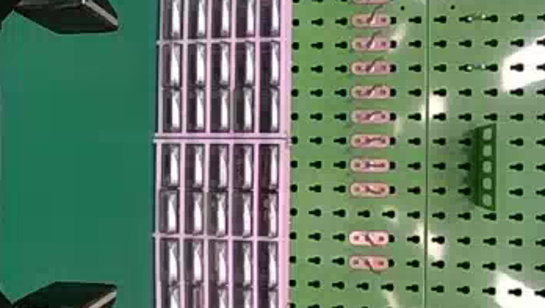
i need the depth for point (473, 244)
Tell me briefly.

The depth is 0.660 meters.

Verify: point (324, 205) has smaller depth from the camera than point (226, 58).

no

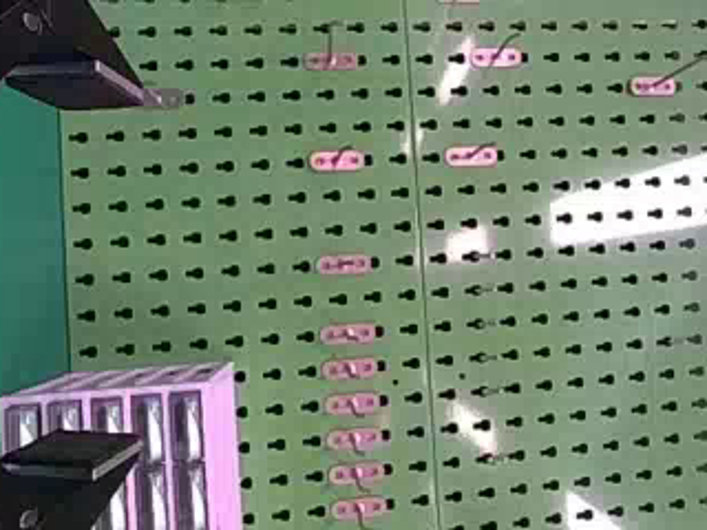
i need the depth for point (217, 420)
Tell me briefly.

The depth is 0.570 meters.

